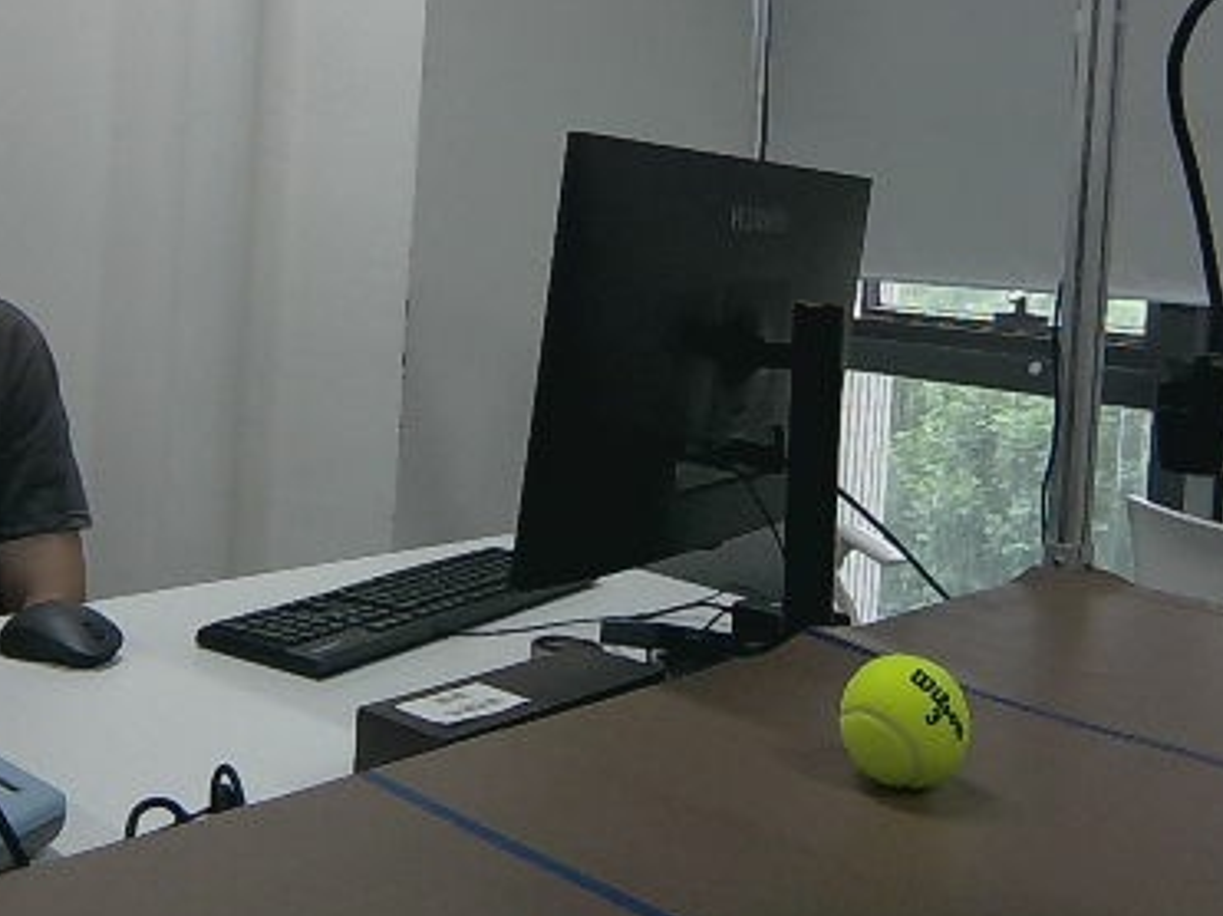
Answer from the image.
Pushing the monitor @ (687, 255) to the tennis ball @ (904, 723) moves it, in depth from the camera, closer
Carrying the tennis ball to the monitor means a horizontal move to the left in the frame.
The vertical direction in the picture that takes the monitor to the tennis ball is down.
